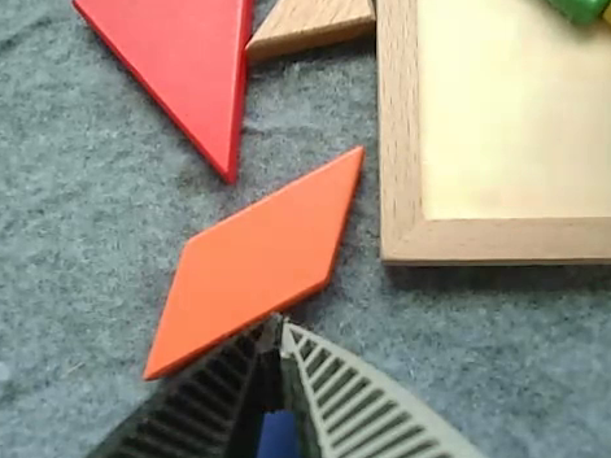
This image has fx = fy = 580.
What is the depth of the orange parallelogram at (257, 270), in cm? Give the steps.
Actual span ≈ 2.6 cm
Endpoints: (228, 217), (280, 310)
Span in the image = √((280 - 228)² + (310 - 217)²) = 107 px
Distance from the camera = focal length · actual span / span in the image = 580 · 2.6 / 107 = 14.1 cm
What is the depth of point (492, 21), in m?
0.15
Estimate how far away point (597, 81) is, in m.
0.15
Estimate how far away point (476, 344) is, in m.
0.14
